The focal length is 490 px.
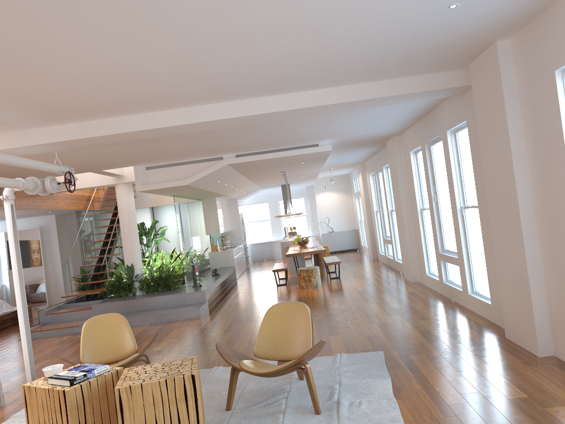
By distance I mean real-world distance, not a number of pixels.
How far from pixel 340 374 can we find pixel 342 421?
3.26 ft

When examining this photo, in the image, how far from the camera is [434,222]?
747cm

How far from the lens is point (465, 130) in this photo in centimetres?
598

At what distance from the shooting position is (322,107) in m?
5.31

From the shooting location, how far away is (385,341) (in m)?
5.39

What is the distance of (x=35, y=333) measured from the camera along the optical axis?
8.35 metres

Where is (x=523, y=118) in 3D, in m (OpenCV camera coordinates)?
(2.10, -0.81, 4.26)

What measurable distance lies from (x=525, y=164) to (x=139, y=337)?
18.7 ft

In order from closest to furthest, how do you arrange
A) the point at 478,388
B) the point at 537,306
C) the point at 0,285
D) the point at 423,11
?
the point at 423,11 < the point at 478,388 < the point at 537,306 < the point at 0,285

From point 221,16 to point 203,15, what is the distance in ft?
0.38

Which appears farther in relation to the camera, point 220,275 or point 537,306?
point 220,275

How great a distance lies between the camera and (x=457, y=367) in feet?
14.1

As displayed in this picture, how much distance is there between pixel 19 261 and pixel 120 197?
4036mm

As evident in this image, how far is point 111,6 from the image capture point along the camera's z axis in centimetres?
273

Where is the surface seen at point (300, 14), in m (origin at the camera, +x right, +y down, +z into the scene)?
(0.12, -1.28, 3.17)

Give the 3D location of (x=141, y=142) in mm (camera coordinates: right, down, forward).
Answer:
(-1836, -902, 6371)

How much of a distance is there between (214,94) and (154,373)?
2.69 m

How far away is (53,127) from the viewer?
526 cm

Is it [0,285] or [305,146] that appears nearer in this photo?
[305,146]

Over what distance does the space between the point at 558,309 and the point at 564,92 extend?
5.81 ft

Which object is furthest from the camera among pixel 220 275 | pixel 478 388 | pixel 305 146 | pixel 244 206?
pixel 244 206

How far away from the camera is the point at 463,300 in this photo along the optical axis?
258 inches

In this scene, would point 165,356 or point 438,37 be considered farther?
point 165,356
